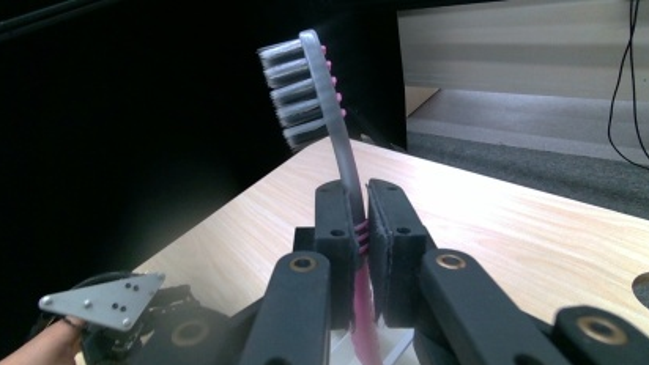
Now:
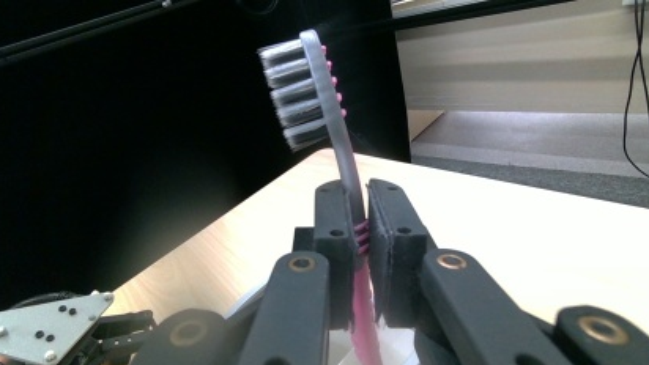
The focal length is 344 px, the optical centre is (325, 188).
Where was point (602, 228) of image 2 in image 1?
[568, 224]
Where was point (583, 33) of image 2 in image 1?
[580, 19]
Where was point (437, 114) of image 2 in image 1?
[433, 90]
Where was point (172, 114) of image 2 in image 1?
[175, 89]
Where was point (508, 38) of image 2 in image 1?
[507, 20]
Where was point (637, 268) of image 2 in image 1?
[589, 258]
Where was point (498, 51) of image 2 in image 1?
[497, 32]
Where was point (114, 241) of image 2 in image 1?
[121, 213]
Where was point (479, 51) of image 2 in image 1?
[478, 31]
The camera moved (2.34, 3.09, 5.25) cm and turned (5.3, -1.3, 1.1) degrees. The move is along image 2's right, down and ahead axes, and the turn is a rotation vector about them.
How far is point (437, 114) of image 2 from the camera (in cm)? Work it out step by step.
In image 1: (433, 90)
Lens distortion: small
Without the rotation = (433, 90) rotated by (-5.3, 1.3, -1.1) degrees = (438, 121)
Shift in y = 121 - 114 = 7 px, too small to triangulate
Depth by eye ≈ 212.3 cm
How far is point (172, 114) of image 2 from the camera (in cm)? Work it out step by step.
In image 1: (175, 89)
Lens distortion: small
Without the rotation = (175, 89) rotated by (-5.3, 1.3, -1.1) degrees = (186, 126)
Shift in x = 186 - 172 = 14 px
Pixels from centre = 186 - 325 = -139 px
Depth = (focal length × move right - pixels from centre × move ahead) / shift = (344 × 2.34 - (-139) × 5.25) / 14 = (804.96 - (-729.75)) / 14 = 1534.71 / 14 = 109.6 cm
